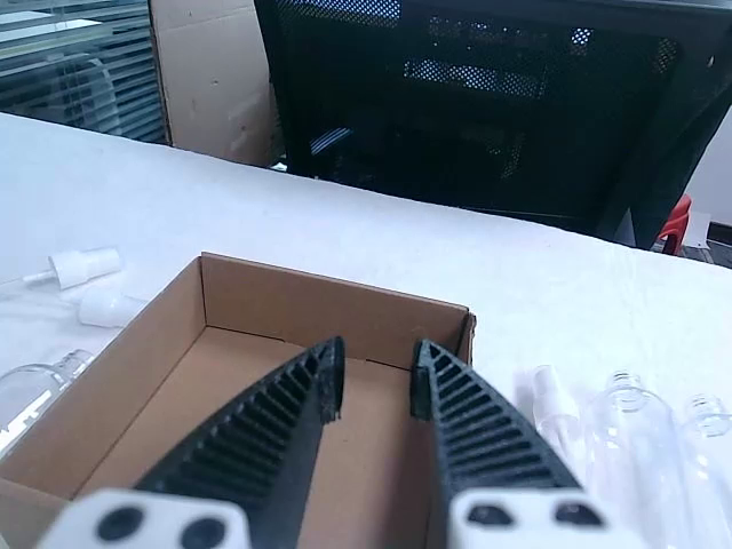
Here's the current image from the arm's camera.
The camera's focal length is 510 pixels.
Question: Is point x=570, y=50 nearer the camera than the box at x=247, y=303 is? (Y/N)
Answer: N

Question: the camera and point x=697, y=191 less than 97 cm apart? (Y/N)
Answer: N

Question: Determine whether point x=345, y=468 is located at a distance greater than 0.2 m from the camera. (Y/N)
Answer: Y

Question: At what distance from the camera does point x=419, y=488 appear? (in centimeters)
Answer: About 27.3 cm

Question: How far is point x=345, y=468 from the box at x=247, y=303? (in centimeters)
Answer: About 11.4 cm

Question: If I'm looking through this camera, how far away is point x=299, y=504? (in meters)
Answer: About 0.106 m

